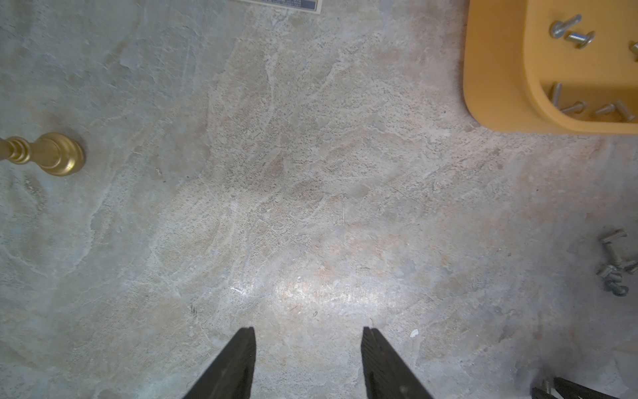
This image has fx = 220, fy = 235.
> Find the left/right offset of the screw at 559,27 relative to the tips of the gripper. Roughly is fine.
20 cm to the right.
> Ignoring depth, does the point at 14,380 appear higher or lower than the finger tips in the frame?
Lower.
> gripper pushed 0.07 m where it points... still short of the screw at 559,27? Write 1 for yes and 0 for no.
1
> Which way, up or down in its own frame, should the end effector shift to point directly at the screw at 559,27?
Up.
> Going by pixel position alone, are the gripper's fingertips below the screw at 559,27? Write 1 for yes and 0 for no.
1.
